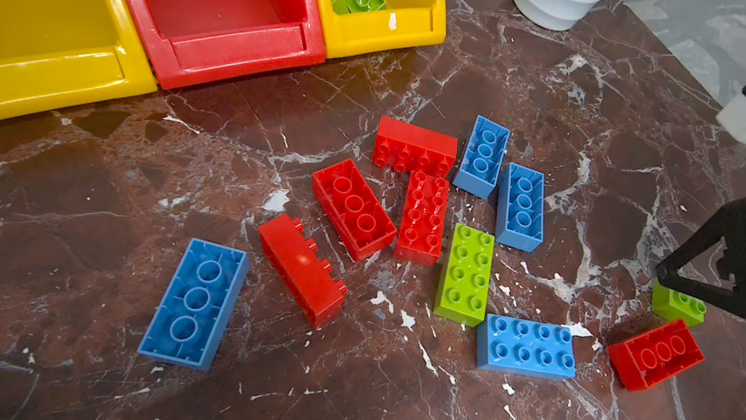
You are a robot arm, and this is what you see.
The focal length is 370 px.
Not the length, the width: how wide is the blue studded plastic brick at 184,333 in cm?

3.6 cm

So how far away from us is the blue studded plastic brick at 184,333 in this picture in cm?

20.5 cm

